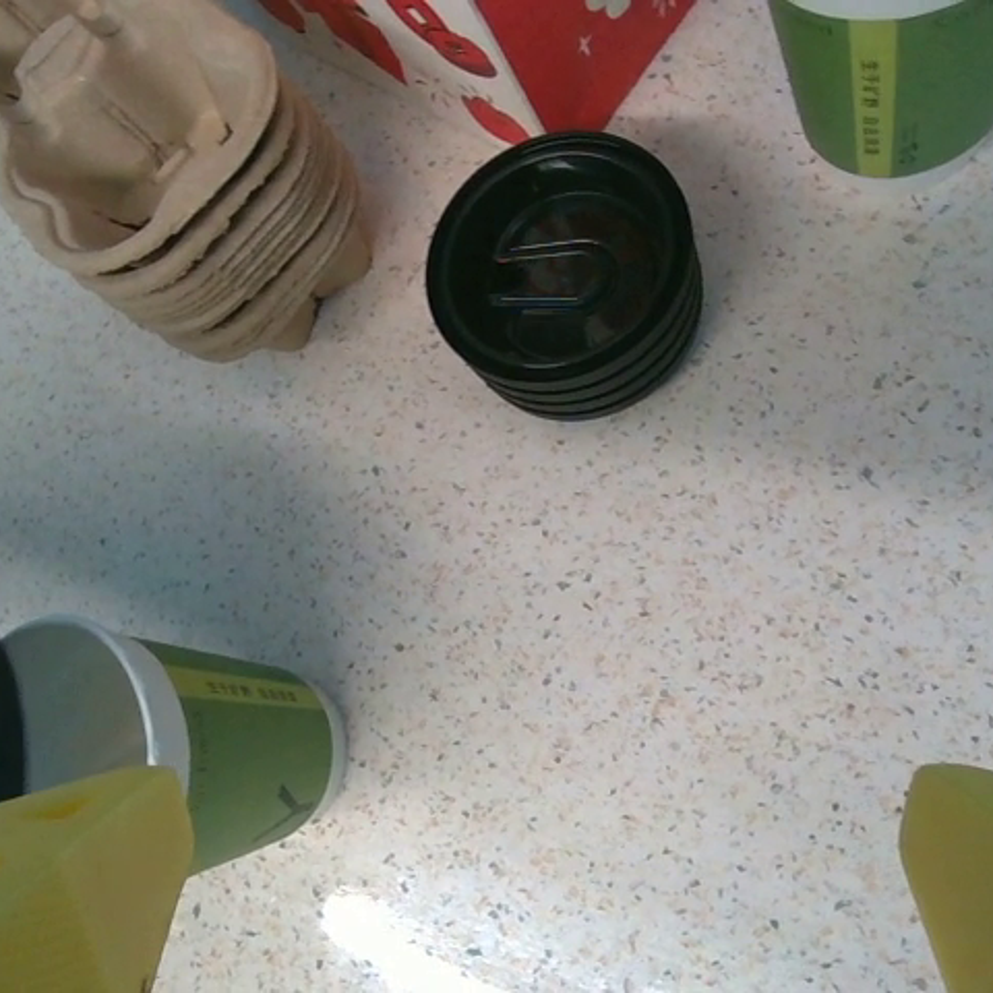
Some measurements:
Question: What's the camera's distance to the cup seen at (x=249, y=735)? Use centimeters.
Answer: 25.5 cm

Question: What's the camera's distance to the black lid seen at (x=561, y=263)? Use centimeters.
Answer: 28.0 cm

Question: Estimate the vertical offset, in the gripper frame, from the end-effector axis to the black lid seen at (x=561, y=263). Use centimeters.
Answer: up: 2.3 cm

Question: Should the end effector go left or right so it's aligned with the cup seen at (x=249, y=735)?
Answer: left

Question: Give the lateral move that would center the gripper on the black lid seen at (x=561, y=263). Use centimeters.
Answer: right: 0.8 cm

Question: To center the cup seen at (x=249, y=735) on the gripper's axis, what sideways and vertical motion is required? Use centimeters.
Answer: left: 9.1 cm; down: 10.6 cm

